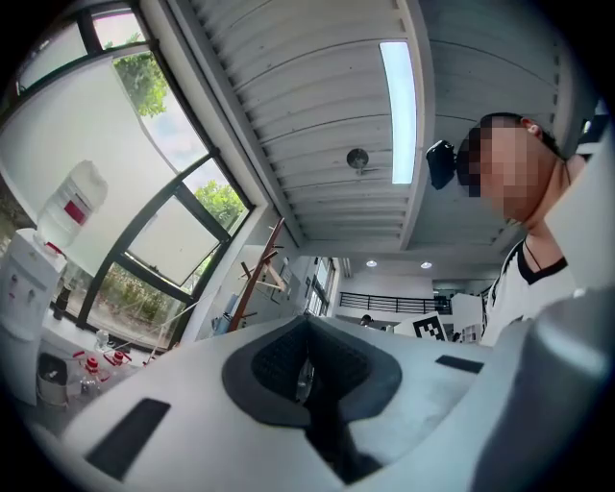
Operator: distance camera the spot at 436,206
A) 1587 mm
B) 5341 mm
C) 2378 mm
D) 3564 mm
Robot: A
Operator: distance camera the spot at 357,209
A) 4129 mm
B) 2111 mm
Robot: B
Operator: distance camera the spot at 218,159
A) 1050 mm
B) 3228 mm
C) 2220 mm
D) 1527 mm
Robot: D
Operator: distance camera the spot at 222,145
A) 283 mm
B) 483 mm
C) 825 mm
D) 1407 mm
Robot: D
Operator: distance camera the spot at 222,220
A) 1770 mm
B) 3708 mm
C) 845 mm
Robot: A
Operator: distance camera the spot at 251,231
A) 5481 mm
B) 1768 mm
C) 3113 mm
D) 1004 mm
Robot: B
